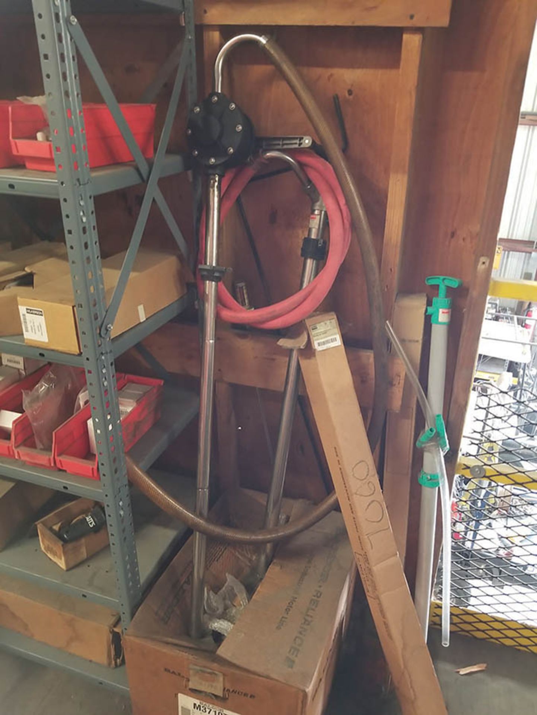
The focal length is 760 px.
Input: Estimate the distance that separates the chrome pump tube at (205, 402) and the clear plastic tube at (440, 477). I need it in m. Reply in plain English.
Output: Best guess: 0.6 m.
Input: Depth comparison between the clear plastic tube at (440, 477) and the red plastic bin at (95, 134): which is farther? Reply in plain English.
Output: The clear plastic tube is farther.
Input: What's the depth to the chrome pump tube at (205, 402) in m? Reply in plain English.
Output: It's about 1.7 m away.
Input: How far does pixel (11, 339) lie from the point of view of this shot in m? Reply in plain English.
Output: Looks like 1.5 m.
